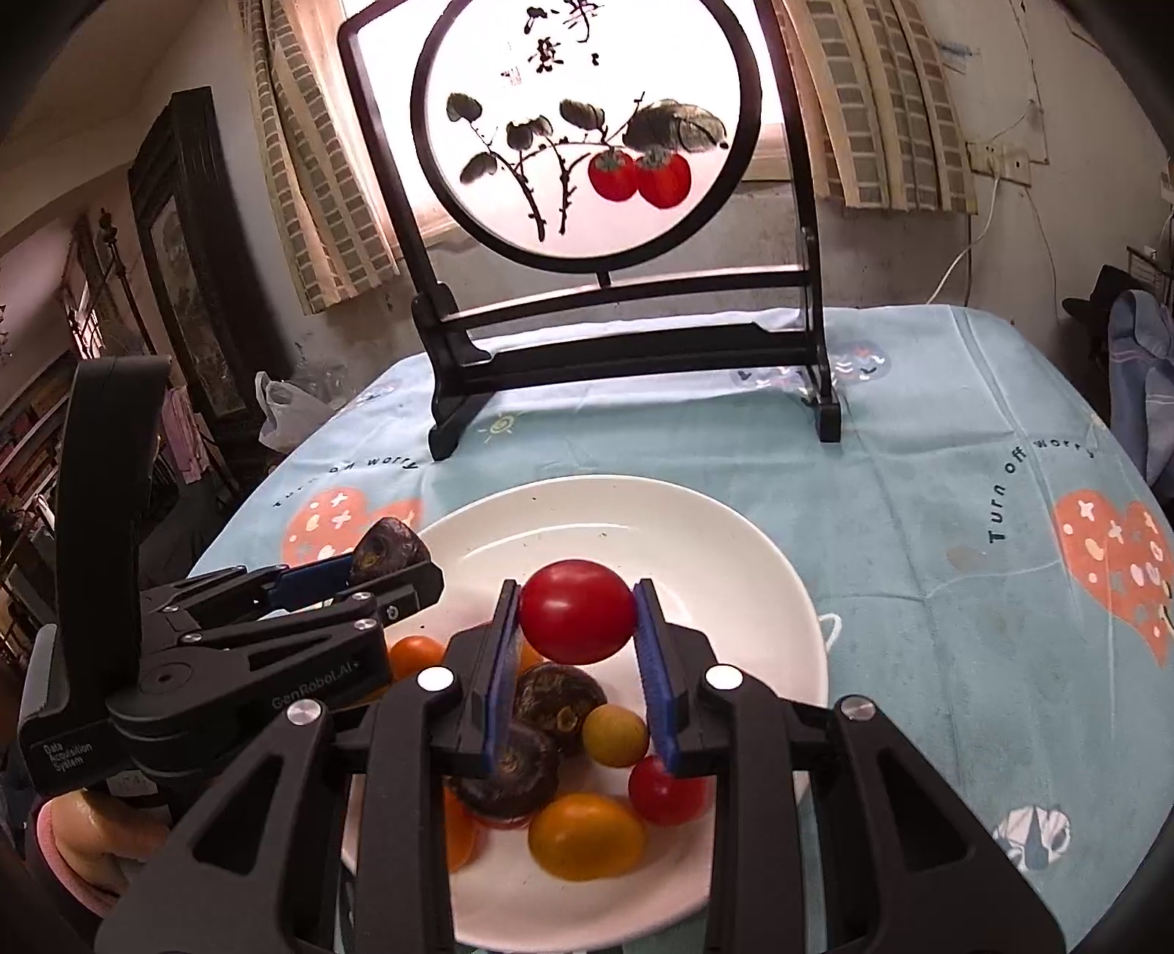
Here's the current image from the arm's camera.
**What is the depth of the red tomato at x=577, y=610 relative to the plate at x=723, y=581, as seen from the camera: closer or farther?
[A] farther
[B] closer**
[B]

**Is the red tomato at x=577, y=610 thinner than 1cm in width?
[A] Yes
[B] No**
[B]

